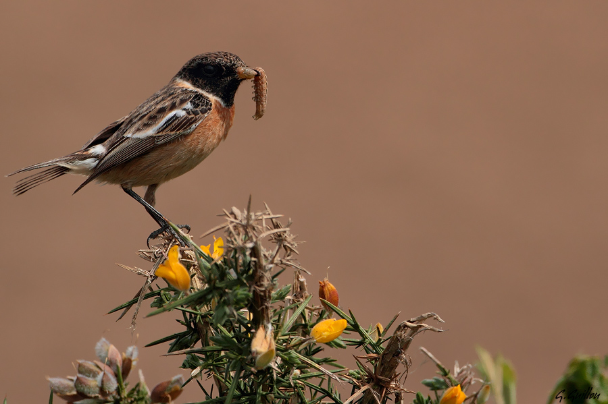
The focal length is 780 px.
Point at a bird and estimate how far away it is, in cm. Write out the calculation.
Location: (158, 133)
Edge pixels: (14, 193), (257, 70)
Size in pixels = √((257 - 14)² + (193 - 70)²) = 272 px
Real size ≈ 12.2 cm
Depth = focal length · real size / size in pixels = 780 · 12.2 / 272 = 35.0 cm
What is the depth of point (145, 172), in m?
0.344
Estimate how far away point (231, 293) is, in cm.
18.7
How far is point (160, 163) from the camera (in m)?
0.344
